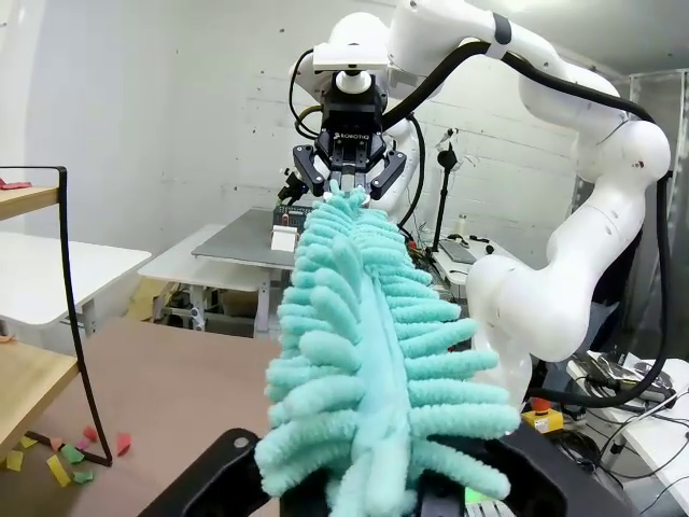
So how far is pixel (163, 295) from pixel (570, 344)? Give it in feet.
Around 8.8 ft.

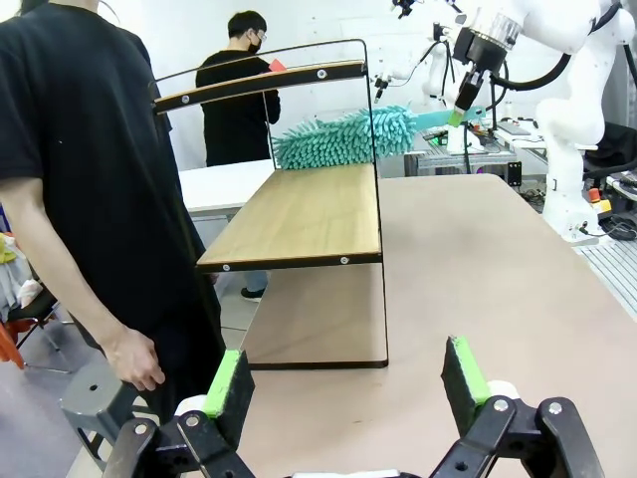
So how far is pixel (419, 211) from pixel (281, 353)? Give it in feet.
Around 1.7 ft.

